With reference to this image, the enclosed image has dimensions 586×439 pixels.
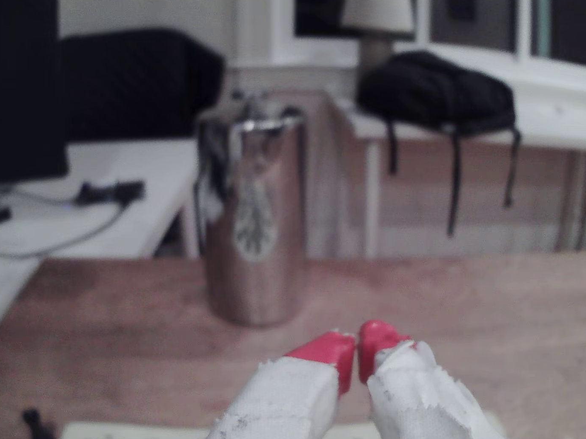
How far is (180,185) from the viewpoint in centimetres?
76.0

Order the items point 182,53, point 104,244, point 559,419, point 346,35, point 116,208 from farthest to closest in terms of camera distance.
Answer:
1. point 346,35
2. point 182,53
3. point 116,208
4. point 104,244
5. point 559,419

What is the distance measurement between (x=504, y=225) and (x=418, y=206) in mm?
321

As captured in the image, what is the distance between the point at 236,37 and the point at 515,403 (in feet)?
4.145

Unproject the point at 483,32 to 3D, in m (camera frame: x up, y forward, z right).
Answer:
(0.570, 1.405, 0.569)

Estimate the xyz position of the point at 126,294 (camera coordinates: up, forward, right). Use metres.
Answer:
(-0.074, 0.492, -0.164)

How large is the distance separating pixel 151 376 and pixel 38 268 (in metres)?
0.235

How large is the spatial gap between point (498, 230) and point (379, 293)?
1282 millimetres

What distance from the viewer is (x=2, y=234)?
2.004 ft

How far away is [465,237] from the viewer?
163.7cm

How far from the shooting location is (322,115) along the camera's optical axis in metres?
1.449

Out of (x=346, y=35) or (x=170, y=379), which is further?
(x=346, y=35)

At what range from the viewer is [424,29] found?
140.5 centimetres

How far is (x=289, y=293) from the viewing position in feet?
1.479

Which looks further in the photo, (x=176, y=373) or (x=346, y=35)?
(x=346, y=35)

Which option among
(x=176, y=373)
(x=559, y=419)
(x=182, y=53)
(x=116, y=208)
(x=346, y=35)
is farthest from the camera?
(x=346, y=35)

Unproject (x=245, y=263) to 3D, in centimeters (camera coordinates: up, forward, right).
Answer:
(-3.6, 42.7, -3.9)

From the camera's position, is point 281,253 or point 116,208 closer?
point 281,253

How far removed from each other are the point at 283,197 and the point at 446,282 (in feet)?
0.699

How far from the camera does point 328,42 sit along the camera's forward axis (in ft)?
4.589

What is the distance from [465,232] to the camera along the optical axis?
64.02 inches

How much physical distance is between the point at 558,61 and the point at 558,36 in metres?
0.087

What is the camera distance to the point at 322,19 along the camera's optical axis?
1.370m
